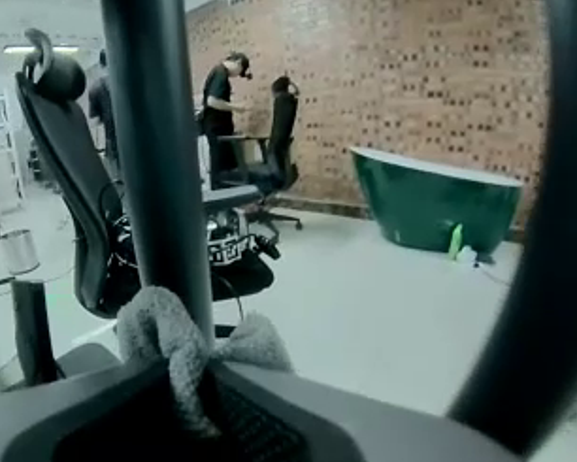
Where in the image do you see a bunched grey cloth, and how far from the camera (in cm)? -> x=195, y=346, 10 centimeters
How far does point x=391, y=178 lie from the point of view of this shot? Report lengths in cm. Digits only. -> 211
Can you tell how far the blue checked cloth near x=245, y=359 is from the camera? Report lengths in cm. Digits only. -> not in this picture
Checking: how far is point x=281, y=321 from my camera right now? Report lengths in cm. Digits only. -> 135
